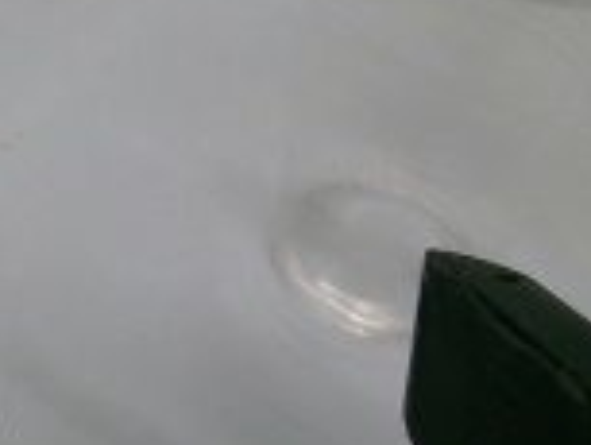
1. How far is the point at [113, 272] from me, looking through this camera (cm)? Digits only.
18.9
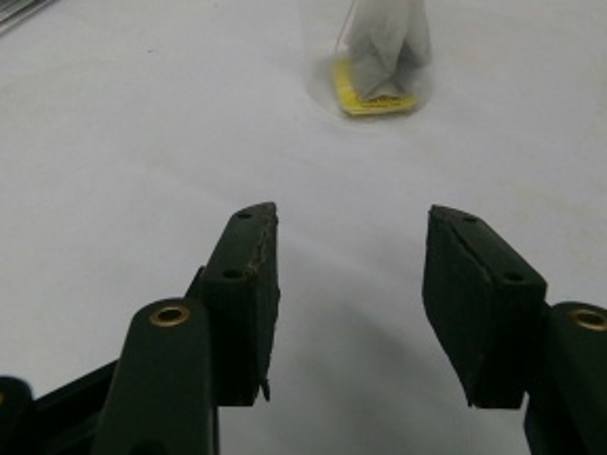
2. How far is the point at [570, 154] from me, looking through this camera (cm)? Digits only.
15.5
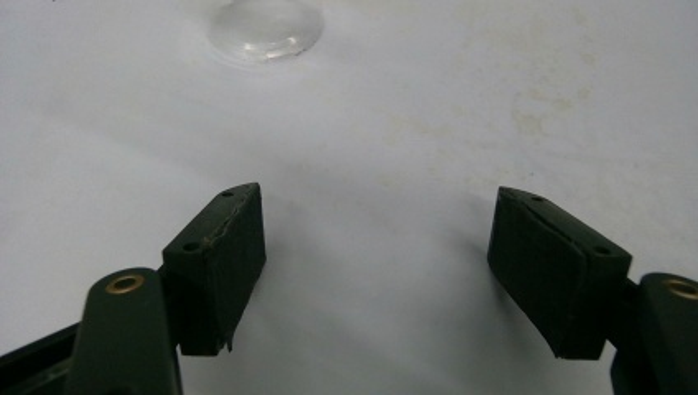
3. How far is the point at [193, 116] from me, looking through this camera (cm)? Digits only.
13.0
